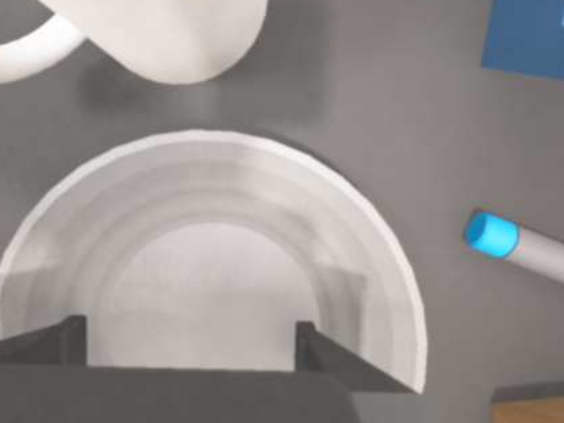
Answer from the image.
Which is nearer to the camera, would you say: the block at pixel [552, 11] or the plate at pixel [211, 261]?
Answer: The block is closer.
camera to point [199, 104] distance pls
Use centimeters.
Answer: Point [199, 104] sits about 15 centimeters away.
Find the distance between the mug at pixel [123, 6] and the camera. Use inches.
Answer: 3 inches from the camera.
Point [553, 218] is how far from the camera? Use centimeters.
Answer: About 16 centimeters.
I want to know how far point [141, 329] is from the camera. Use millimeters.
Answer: Its depth is about 149 millimeters.
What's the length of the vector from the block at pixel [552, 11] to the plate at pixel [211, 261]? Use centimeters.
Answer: That's roughly 13 centimeters.
